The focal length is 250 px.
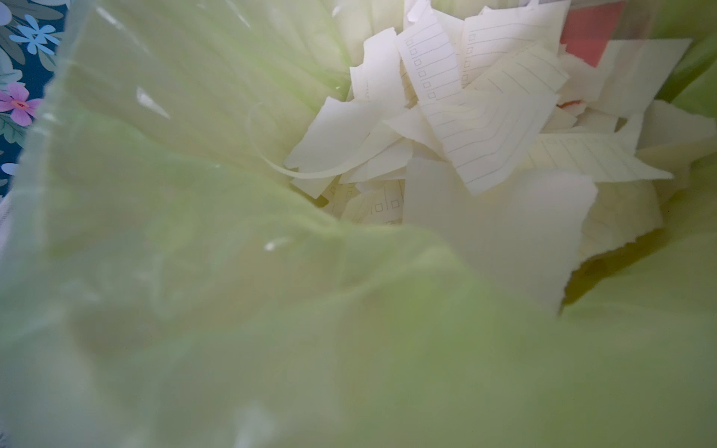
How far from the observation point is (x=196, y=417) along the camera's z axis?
2.60 inches

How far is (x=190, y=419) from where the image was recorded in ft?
0.21

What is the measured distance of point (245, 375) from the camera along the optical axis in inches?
2.91

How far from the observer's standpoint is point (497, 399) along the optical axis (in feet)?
0.21

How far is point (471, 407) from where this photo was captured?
65mm

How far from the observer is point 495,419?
61 millimetres

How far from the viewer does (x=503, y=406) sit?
6.3 centimetres

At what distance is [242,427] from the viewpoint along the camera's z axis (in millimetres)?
64
